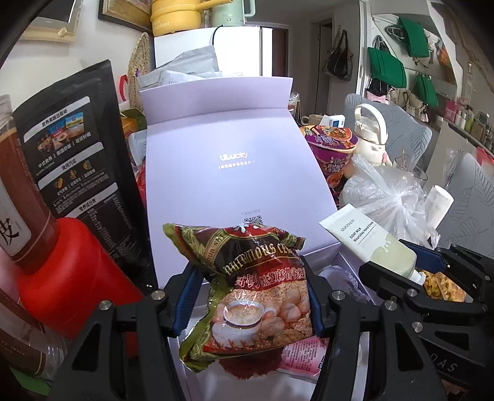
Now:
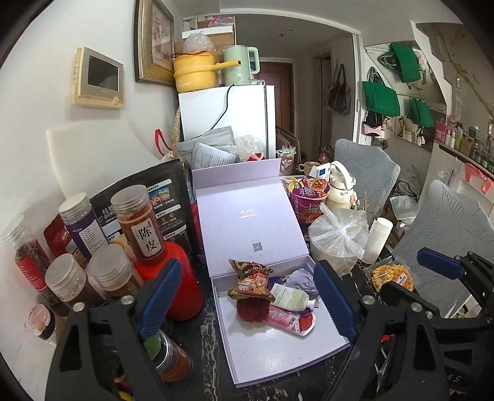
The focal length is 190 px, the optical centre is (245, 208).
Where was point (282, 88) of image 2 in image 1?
[276, 54]
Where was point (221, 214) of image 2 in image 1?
[186, 162]
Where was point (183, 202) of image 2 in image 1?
[110, 139]
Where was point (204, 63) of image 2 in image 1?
[187, 2]
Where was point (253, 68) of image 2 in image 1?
[247, 11]
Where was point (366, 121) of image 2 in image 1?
[369, 88]
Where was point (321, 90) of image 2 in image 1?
[319, 56]
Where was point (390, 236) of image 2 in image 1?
hidden
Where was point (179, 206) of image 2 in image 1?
[101, 145]
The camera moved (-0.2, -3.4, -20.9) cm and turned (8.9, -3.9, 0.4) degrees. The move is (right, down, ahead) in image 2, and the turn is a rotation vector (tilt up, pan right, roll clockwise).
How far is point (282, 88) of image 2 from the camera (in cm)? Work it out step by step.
Match in image 1: (276, 54)
Lens distortion: too large to triangulate
Depth ≈ 324.5 cm
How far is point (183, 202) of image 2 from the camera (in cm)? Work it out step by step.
Match in image 1: (110, 139)
Lens distortion: too large to triangulate
Depth ≈ 37.9 cm
